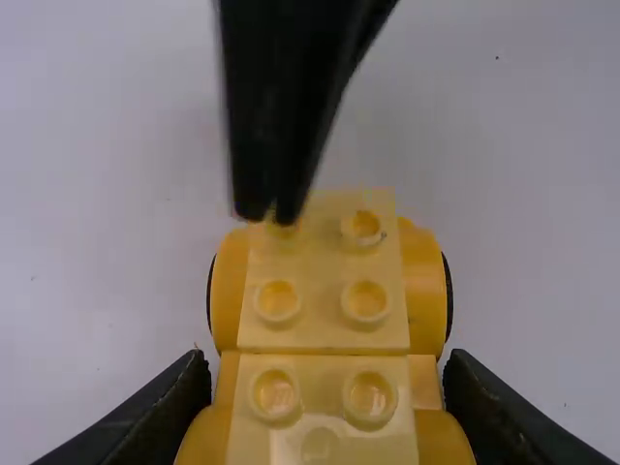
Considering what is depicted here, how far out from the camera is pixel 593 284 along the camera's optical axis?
120 millimetres

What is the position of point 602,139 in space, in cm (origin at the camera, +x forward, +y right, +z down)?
(15.6, 11.8, -4.0)

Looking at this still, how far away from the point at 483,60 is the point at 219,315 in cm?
18.7

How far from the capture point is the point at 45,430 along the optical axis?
0.331ft

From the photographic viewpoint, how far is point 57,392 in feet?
0.348

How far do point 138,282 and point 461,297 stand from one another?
0.346 ft

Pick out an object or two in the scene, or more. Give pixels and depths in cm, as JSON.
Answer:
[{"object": "yellow block car", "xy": [325, 325], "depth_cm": 6.7}]

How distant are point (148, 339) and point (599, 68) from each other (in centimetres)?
23.2

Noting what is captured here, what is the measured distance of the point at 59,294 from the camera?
0.407 feet

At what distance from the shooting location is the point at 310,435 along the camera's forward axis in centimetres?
5.9

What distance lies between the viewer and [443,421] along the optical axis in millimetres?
69

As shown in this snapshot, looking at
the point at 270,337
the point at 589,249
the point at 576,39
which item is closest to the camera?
the point at 270,337

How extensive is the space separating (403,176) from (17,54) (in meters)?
0.223

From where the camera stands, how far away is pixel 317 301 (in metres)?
0.069

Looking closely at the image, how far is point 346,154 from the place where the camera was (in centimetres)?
15.6

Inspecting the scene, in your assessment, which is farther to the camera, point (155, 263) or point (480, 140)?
point (480, 140)

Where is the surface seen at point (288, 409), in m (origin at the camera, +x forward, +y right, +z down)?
(0.060, -0.005, 0.028)

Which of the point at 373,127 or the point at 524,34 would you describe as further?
the point at 524,34
